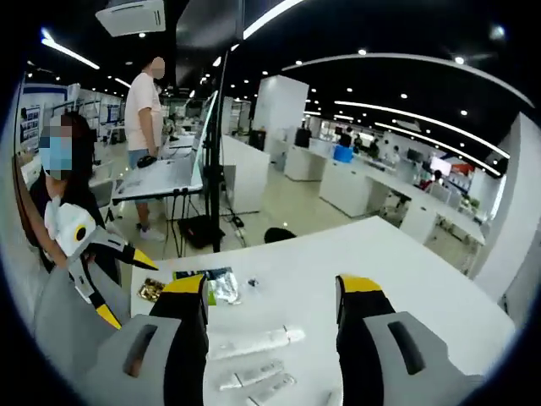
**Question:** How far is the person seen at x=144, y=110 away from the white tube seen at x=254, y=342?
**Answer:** about 139 centimetres

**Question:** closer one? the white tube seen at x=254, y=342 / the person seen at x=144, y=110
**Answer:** the white tube

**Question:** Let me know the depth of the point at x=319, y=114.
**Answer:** about 498 centimetres

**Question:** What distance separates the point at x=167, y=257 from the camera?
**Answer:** about 125 centimetres

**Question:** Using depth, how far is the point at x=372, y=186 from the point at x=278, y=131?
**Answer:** about 269 centimetres

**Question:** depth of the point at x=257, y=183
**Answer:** about 210 centimetres

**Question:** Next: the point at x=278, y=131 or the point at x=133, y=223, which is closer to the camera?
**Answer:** the point at x=133, y=223

